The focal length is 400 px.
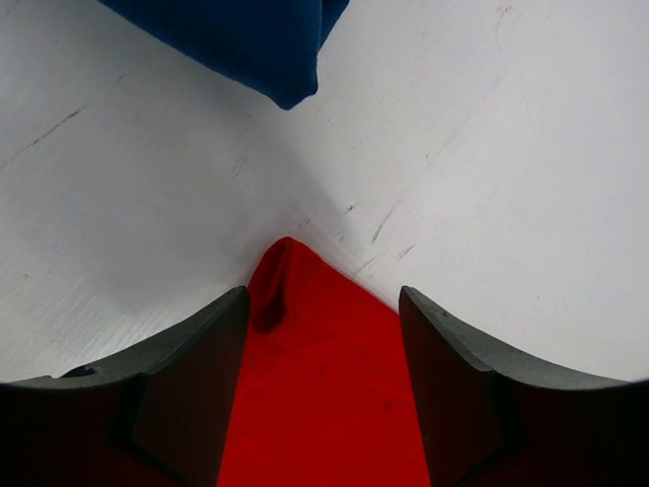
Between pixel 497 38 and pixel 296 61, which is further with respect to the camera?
pixel 497 38

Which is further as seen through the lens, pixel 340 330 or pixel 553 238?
pixel 553 238

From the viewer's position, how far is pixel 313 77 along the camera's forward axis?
0.386 feet

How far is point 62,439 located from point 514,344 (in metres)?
0.257

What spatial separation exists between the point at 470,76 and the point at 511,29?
0.031 m

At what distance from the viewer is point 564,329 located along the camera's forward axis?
0.272 meters

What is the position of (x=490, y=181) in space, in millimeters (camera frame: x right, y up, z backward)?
(85, 36, -206)

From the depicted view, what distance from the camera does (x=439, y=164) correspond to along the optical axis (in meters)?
0.189

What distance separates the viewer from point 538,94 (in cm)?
20.3

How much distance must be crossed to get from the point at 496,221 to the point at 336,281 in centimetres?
9.9

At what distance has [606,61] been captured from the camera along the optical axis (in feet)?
0.710

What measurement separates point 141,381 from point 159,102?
102 mm

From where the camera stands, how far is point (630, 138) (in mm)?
243

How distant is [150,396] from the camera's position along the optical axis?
69 millimetres

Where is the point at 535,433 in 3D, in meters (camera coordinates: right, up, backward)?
(0.029, -0.025, -0.054)

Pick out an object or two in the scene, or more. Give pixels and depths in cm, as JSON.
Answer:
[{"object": "red t-shirt", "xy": [314, 396], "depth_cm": 19.0}, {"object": "navy t-shirt", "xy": [254, 41], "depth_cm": 10.8}]

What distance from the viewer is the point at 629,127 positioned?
9.45 inches

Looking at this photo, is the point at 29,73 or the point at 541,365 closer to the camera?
the point at 541,365
